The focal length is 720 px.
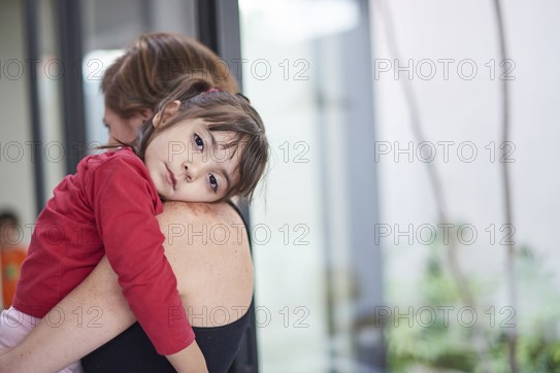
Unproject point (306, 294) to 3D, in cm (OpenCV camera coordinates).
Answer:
(11, 44, 293)

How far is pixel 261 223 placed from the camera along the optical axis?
107 inches

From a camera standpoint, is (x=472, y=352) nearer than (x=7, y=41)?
Yes

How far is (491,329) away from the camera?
6.60 ft

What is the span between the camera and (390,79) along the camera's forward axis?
103 inches

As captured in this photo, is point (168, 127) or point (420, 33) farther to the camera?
point (420, 33)

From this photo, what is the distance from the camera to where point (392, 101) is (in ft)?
8.55

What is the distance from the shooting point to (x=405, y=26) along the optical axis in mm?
2406

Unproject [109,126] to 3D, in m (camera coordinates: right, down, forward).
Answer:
(-0.31, -0.11, 1.29)

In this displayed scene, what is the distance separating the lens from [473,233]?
81.8 inches

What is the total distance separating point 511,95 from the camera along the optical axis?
67.9 inches

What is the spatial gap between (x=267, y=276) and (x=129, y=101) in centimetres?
163

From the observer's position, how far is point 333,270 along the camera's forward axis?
2.96 meters

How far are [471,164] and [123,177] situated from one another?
1.34 metres

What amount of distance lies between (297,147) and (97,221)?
76.8 inches

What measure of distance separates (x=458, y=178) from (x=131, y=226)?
142cm

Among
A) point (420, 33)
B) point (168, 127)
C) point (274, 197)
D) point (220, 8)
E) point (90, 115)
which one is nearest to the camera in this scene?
point (168, 127)

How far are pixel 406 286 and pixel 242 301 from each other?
1.63m

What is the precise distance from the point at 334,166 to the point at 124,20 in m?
1.54

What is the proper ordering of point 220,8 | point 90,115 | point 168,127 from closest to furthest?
1. point 168,127
2. point 220,8
3. point 90,115

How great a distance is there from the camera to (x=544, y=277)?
163 centimetres

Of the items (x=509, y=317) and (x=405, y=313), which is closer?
(x=509, y=317)

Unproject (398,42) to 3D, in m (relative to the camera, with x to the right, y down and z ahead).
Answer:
(0.41, -0.50, 2.49)
